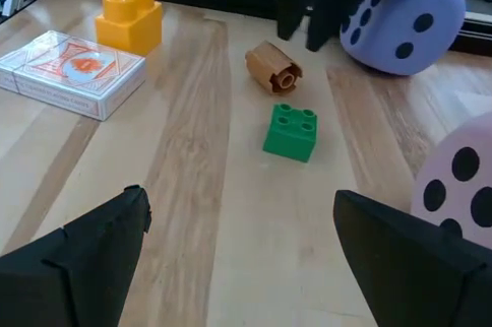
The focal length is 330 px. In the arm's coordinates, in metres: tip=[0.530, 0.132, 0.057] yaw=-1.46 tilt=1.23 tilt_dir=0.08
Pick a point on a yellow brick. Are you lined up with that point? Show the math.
Yellow brick: pixel (131, 15)
Going straight down, the gripper lands at: (217, 297)
Offset right in the picture ≈ -0.074 m
Offset up in the picture ≈ 0.199 m
Picture right, in the arm's axes = (cos(yaw), sin(yaw)) = (cos(-1.46), sin(-1.46)) = (0.111, -0.994)
Picture up, in the arm's axes = (-sin(yaw), cos(yaw)) = (0.994, 0.111)
Move = offset right × picture right + offset up × picture up = -0.074 × (0.111, -0.994) + 0.199 × (0.994, 0.111) = (0.190, 0.096) m
New position = tip + move = (0.530, 0.132) + (0.190, 0.096) = (0.720, 0.228) m
Distance to move = √(0.190² + 0.096²) = 0.213 m
Lined up (within 0.02 m)? 0.213 ≥ 0.02, so no
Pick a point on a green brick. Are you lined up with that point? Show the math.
Green brick: pixel (291, 131)
Going straight down, the gripper lands at: (217, 297)
Offset right in the picture ≈ 0.047 m
Offset up in the picture ≈ 0.102 m
Picture right, in the arm's axes = (cos(yaw), sin(yaw)) = (cos(-1.46), sin(-1.46)) = (0.111, -0.994)
Picture up, in the arm's axes = (-sin(yaw), cos(yaw)) = (0.994, 0.111)
Move = offset right × picture right + offset up × picture up = 0.047 × (0.111, -0.994) + 0.102 × (0.994, 0.111) = (0.107, -0.035) m
New position = tip + move = (0.530, 0.132) + (0.107, -0.035) = (0.637, 0.097) m
Distance to move = √(0.107² + (-0.035)²) = 0.113 m
Lined up (within 0.02 m)? 0.113 ≥ 0.02, so no
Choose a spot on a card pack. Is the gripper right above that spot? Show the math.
Card pack: pixel (68, 73)
Going straight down, the gripper lands at: (217, 297)
Offset right in the picture ≈ -0.110 m
Offset up in the picture ≈ 0.142 m
Picture right, in the arm's axes = (cos(yaw), sin(yaw)) = (cos(-1.46), sin(-1.46)) = (0.111, -0.994)
Picture up, in the arm's axes = (-sin(yaw), cos(yaw)) = (0.994, 0.111)
Move = offset right × picture right + offset up × picture up = -0.110 × (0.111, -0.994) + 0.142 × (0.994, 0.111) = (0.129, 0.125) m
New position = tip + move = (0.530, 0.132) + (0.129, 0.125) = (0.659, 0.257) m
Distance to move = √(0.129² + 0.125²) = 0.180 m
Lined up (within 0.02 m)? 0.180 ≥ 0.02, so no
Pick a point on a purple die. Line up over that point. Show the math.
Purple die: pixel (402, 25)
Going straight down, the gripper lands at: (217, 297)
Offset right in the picture ≈ 0.162 m
Offset up in the picture ≈ 0.224 m
Picture right, in the arm's axes = (cos(yaw), sin(yaw)) = (cos(-1.46), sin(-1.46)) = (0.111, -0.994)
Picture up, in the arm's axes = (-sin(yaw), cos(yaw)) = (0.994, 0.111)
Move = offset right × picture right + offset up × picture up = 0.162 × (0.111, -0.994) + 0.224 × (0.994, 0.111) = (0.241, -0.136) m
New position = tip + move = (0.530, 0.132) + (0.241, -0.136) = (0.771, -0.004) m
Distance to move = √(0.241² + (-0.136)²) = 0.277 m
Lined up to begin with (within 0.02 m)? 0.277 ≥ 0.02, so no
